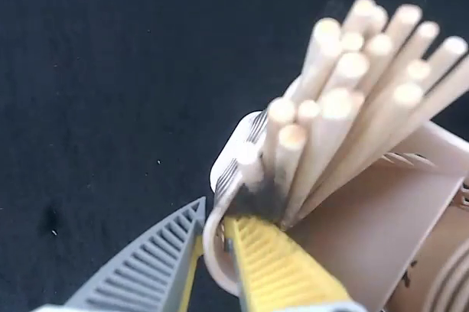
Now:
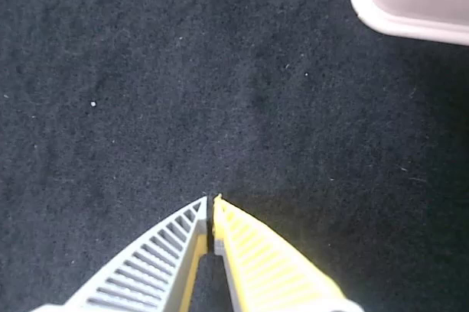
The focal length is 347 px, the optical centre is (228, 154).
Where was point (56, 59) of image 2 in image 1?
out of view
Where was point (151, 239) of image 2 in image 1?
on the gripper
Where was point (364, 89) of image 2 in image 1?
hidden
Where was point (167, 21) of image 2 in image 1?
out of view
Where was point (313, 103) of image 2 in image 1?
out of view
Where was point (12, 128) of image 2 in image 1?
out of view
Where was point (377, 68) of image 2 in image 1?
hidden
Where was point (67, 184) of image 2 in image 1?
out of view
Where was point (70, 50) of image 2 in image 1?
out of view
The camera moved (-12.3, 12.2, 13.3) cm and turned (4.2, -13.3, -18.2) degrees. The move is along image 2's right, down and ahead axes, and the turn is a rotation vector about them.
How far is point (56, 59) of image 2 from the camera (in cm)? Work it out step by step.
In image 1: out of view, so can't triangulate
Depth ≈ 15.2 cm
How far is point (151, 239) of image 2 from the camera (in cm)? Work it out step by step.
In image 1: it moves with the camera, so can't triangulate
Depth ≈ 10.5 cm
